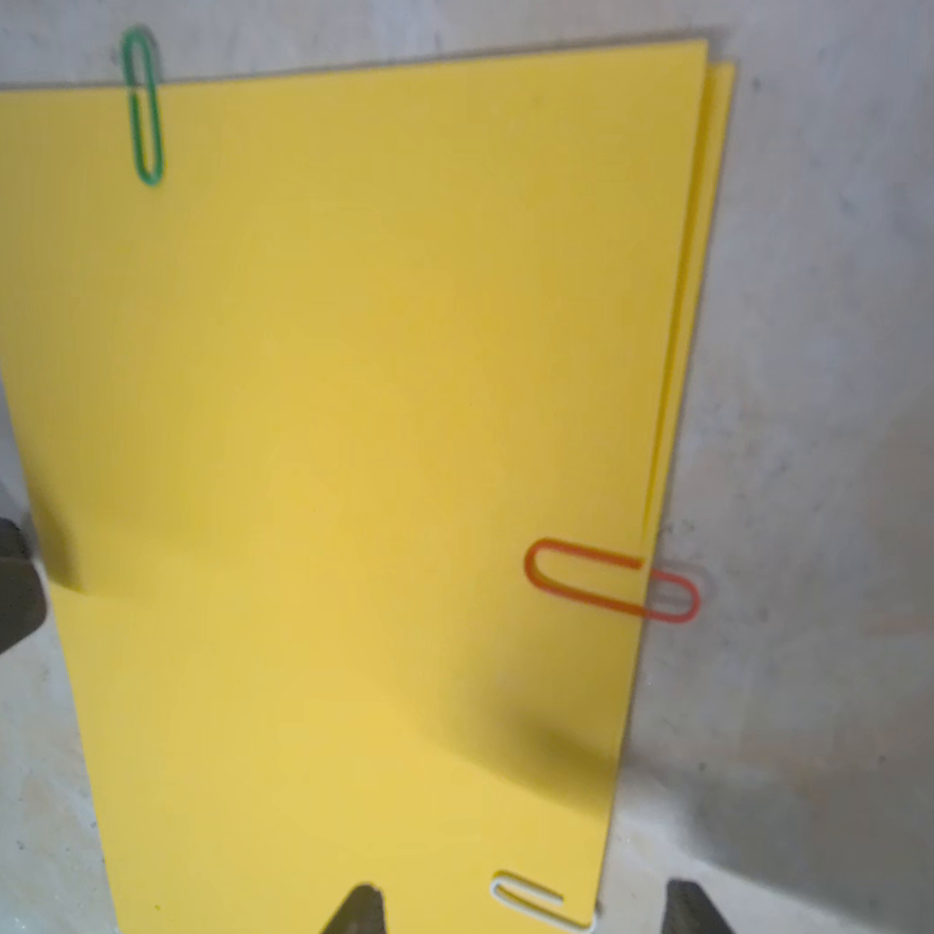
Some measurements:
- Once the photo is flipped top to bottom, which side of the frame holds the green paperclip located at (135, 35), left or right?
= left
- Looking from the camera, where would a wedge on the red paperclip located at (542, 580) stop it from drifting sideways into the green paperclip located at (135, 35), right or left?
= left
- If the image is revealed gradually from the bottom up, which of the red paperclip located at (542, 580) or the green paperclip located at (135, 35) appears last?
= the green paperclip
